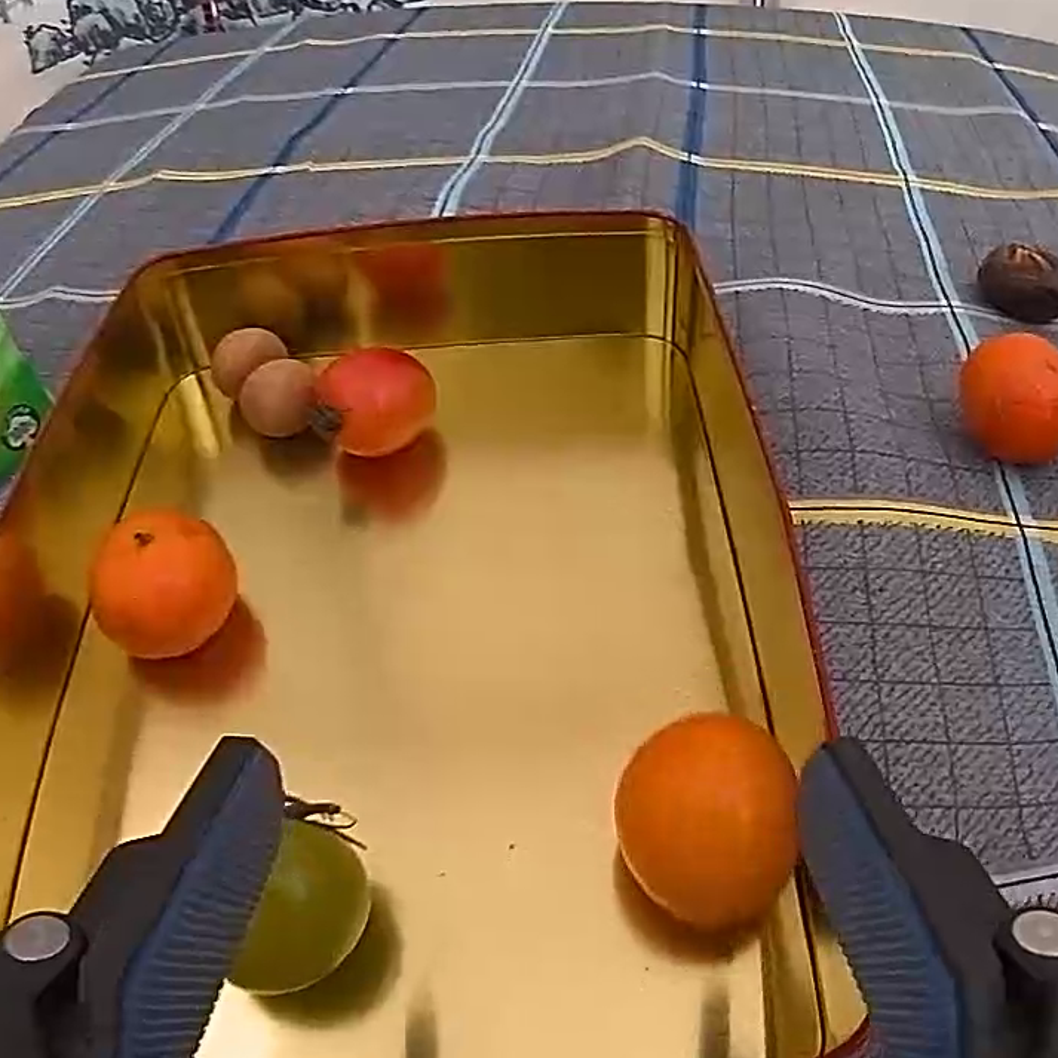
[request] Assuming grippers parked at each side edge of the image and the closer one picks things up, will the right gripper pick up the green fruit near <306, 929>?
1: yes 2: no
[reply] 2
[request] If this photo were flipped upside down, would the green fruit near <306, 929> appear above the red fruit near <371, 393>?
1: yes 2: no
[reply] 1
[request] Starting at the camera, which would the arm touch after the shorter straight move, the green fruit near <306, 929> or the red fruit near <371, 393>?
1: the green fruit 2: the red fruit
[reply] 1
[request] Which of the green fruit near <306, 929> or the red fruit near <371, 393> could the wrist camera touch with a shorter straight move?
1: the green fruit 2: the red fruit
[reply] 1
